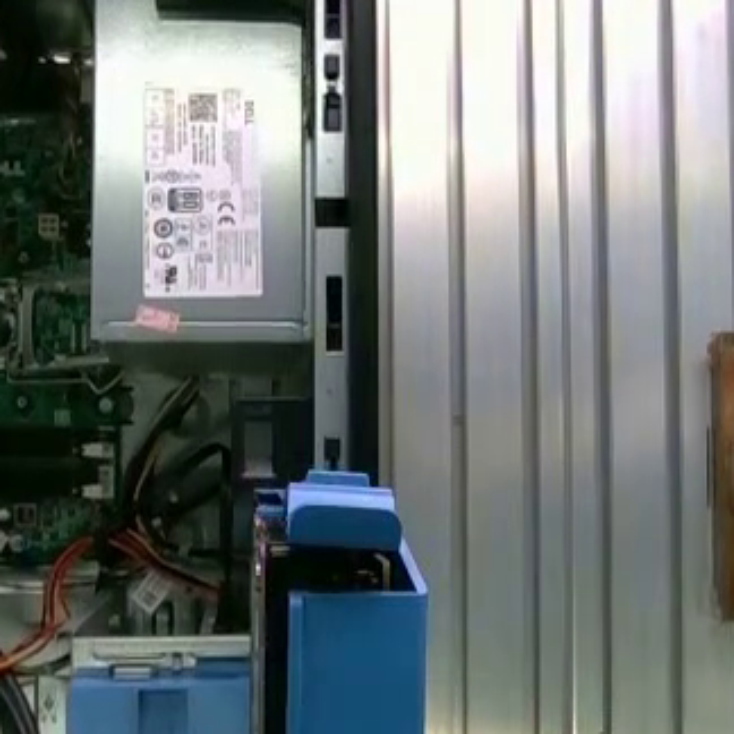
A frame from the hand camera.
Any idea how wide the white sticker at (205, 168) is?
Just about 0.041 m.
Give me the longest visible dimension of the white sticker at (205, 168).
around 0.076 m
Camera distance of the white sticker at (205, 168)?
Somewhere near 0.324 m.
